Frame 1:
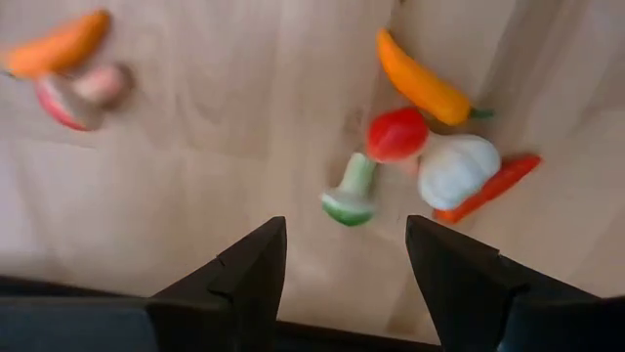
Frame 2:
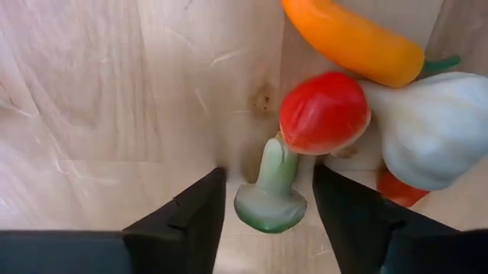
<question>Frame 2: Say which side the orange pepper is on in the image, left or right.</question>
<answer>right</answer>
